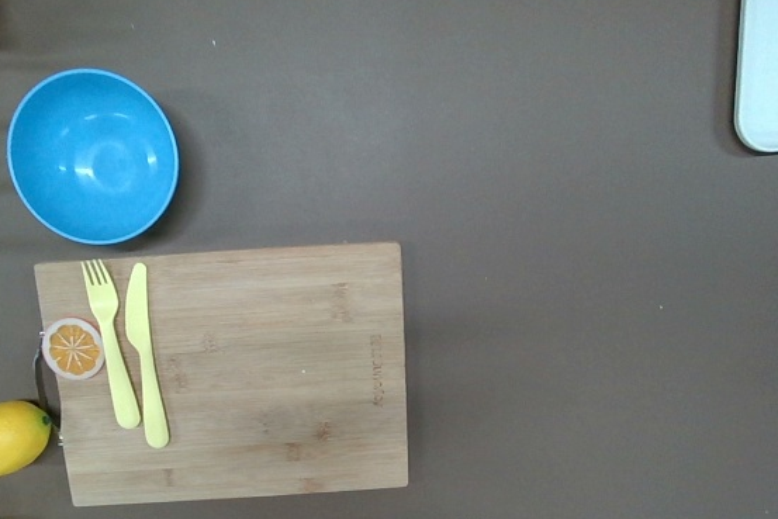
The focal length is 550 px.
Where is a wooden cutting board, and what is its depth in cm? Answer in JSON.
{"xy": [279, 342], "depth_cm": 50.4}
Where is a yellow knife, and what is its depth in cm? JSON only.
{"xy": [135, 304], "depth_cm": 49.0}
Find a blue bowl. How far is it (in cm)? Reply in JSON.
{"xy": [92, 149], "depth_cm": 46.3}
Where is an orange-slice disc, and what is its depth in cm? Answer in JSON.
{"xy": [72, 342], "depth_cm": 49.3}
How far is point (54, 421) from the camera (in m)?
0.518
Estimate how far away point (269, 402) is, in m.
0.515
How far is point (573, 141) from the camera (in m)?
0.489
